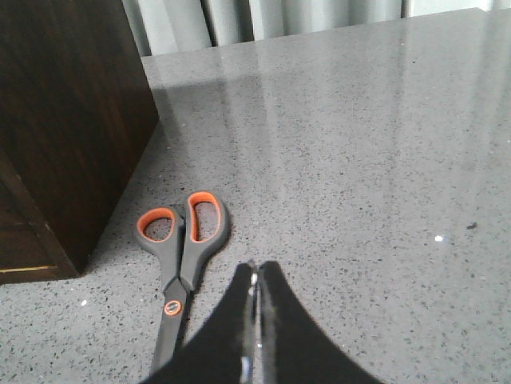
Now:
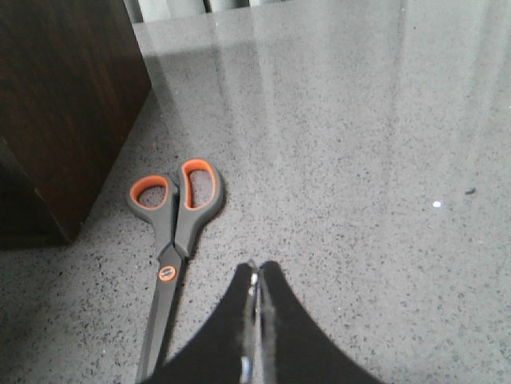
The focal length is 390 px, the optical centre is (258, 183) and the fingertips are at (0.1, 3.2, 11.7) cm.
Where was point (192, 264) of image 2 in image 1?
[197, 298]
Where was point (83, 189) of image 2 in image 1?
[91, 221]
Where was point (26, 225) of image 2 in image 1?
[35, 257]
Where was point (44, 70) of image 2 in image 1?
[57, 107]
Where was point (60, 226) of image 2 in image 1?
[68, 258]
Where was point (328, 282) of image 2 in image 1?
[332, 317]
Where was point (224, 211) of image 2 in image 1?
[229, 244]
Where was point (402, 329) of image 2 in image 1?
[407, 367]
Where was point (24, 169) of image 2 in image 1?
[36, 203]
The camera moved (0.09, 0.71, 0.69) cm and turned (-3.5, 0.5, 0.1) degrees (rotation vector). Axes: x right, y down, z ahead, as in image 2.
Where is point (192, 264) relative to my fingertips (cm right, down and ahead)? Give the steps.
In image 1: (197, 298)
Lens distortion: small
Corrected for the turn = (197, 298) rotated by (3.5, -0.5, -0.1) degrees = (195, 273)
Shift in y = 273 - 264 = 9 px, too small to triangulate
Depth by eye: about 26.4 cm
Right of the camera = (x - centre x) * depth / focal length = (192 - 258) * 26.4 / 390 = -4.5 cm
Down from the camera = (y - centre y) * depth / focal length = (264 - 183) * 26.4 / 390 = 5.5 cm
Offset = (right, down, depth) - fingertips = (-4.5, 5.5, 26.4) - (0.1, 3.2, 11.7) = (-4.6, 2.3, 14.7) cm
Between the fingers? no
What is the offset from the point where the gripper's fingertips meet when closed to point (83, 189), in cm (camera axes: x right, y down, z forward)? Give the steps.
In image 1: (91, 221)
Lens distortion: small
Corrected for the turn = (91, 221) rotated by (3.5, -0.5, -0.1) degrees = (88, 197)
Shift in y = 197 - 189 = 8 px, too small to triangulate
Depth by eye: about 31.1 cm
Right of the camera: about -13.8 cm
Down from the camera: about 0.4 cm
Offset = (right, down, depth) - fingertips = (-13.8, 0.4, 31.1) - (0.1, 3.2, 11.7) = (-13.9, -2.8, 19.4) cm
Between the fingers? no
